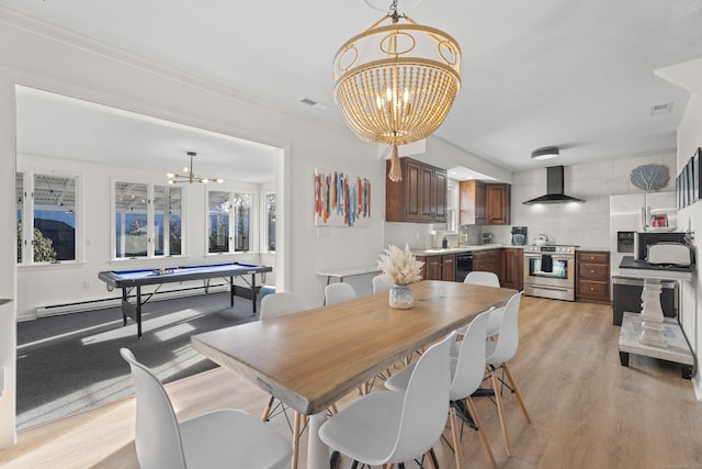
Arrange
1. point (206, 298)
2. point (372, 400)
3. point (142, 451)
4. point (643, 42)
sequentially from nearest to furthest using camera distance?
1. point (142, 451)
2. point (372, 400)
3. point (643, 42)
4. point (206, 298)

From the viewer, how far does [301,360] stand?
4.08ft

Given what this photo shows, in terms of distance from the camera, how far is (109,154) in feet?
16.2

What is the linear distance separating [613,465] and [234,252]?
7184 mm

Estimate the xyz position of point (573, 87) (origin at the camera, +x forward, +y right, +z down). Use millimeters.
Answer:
(2916, 2002, -1325)

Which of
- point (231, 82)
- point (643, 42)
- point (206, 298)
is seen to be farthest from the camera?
point (206, 298)

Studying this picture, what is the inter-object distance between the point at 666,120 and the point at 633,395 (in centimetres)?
326

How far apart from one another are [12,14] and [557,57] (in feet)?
11.7

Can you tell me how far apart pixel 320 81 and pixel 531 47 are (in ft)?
5.32

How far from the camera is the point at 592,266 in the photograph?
5.57 meters

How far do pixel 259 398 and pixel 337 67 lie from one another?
91.2 inches

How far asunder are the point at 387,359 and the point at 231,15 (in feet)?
6.97

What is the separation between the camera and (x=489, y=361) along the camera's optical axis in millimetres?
1946

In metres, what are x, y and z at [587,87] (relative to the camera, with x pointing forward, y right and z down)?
(2.92, 2.14, -1.33)

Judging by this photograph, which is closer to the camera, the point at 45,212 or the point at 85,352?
the point at 85,352

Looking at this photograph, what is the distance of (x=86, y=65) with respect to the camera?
219cm

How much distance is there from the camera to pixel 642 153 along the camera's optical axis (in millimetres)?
5379

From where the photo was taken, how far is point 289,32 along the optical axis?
212 centimetres

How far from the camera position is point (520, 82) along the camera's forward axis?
281cm

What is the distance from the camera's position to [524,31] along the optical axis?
208 cm

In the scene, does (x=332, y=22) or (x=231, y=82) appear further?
(x=231, y=82)

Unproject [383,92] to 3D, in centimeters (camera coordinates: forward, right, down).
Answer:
(153, 15, -67)

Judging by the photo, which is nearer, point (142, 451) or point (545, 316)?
point (142, 451)
